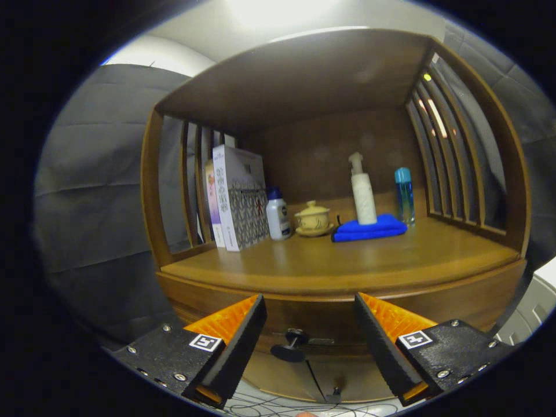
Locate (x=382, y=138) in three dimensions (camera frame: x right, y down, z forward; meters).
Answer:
(0.271, -0.223, 0.421)

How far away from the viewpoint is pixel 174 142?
3.086ft

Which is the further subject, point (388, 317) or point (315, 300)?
point (315, 300)

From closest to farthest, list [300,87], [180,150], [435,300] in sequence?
1. [435,300]
2. [300,87]
3. [180,150]

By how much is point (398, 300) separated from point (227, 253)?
318 mm

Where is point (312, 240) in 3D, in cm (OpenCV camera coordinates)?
(6.8, 7.4, 36.9)

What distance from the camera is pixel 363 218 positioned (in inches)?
15.06

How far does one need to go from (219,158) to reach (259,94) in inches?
7.22

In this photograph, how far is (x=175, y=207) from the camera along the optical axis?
89.0cm

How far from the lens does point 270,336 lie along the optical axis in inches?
7.05

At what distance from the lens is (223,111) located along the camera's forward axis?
0.398 metres

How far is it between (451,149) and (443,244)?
0.613 feet

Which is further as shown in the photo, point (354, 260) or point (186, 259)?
point (186, 259)

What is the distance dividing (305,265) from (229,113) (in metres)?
0.435

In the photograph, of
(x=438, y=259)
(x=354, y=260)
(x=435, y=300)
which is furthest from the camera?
(x=354, y=260)

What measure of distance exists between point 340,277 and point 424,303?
9.5 centimetres

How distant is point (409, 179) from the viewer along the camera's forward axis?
1.054ft

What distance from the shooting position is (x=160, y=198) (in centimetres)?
84.8

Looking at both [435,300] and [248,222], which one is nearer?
[435,300]

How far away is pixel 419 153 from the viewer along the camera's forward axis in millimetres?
376

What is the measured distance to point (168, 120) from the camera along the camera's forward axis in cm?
90.8

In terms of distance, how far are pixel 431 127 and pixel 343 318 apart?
0.416 metres

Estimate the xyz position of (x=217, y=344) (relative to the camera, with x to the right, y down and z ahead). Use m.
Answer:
(-0.033, 0.073, 0.065)
